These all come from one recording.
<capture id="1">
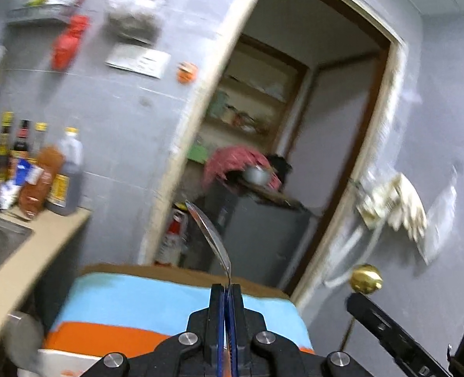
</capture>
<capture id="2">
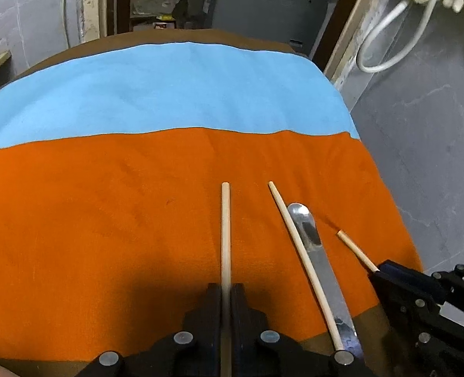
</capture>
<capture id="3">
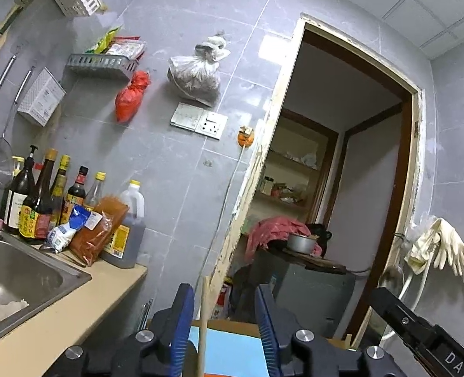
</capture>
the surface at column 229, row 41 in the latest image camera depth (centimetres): 80.9
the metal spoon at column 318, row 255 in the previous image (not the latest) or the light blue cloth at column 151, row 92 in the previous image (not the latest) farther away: light blue cloth
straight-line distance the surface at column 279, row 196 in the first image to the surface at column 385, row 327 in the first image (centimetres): 131.3
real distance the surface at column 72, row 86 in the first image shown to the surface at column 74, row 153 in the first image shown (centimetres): 23.6
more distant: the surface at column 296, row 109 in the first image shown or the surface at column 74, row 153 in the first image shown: surface at column 296, row 109 in the first image shown
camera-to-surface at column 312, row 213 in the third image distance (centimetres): 202.5
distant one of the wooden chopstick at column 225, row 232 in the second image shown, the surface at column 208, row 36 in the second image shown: surface at column 208, row 36 in the second image shown
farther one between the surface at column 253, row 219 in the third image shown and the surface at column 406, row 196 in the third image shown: surface at column 253, row 219 in the third image shown
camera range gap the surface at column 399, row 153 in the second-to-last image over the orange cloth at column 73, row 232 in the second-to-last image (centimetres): 48.2
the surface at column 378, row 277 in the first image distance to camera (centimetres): 16.2
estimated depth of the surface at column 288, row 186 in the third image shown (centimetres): 217.8
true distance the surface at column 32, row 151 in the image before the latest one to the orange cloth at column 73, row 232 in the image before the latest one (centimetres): 8.5
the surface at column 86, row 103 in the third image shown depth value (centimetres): 72.9
